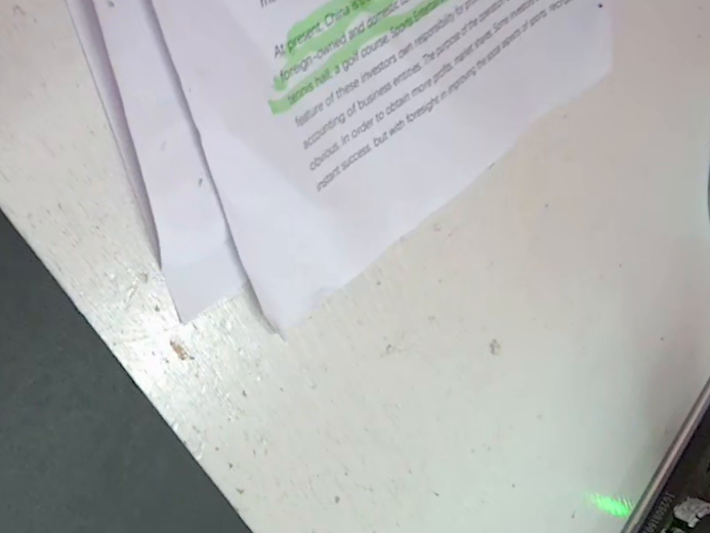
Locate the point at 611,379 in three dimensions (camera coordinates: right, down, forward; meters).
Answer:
(0.119, 0.052, 0.374)

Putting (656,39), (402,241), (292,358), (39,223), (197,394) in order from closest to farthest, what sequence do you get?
(39,223), (197,394), (292,358), (402,241), (656,39)

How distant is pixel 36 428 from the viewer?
0.489 ft

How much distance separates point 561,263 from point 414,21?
0.14m

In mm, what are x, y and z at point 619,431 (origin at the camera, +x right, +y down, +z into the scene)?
(128, 79, 392)

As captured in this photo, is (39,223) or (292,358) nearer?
(39,223)

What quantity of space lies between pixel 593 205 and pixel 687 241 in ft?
0.35

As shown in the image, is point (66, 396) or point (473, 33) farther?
point (473, 33)

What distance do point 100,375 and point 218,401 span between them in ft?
0.13

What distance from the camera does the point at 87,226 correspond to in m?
0.15

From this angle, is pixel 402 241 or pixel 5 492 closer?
pixel 5 492

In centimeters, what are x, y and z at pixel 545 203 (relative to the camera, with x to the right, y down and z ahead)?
(7.2, -2.3, 30.1)

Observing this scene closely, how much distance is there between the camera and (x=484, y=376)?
29.1 cm

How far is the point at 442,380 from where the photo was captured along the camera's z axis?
0.27m

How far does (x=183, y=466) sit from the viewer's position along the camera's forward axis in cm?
18.4

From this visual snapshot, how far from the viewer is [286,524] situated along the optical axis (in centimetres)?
22.1

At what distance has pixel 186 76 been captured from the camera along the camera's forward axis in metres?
0.17

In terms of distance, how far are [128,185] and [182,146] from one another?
0.02 metres

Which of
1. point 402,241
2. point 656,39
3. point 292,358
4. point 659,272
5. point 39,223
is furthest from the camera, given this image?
point 659,272

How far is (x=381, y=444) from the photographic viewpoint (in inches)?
9.87

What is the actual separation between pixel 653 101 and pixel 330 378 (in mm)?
214

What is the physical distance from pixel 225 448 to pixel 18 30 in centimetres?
12.0

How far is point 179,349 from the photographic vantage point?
178 millimetres
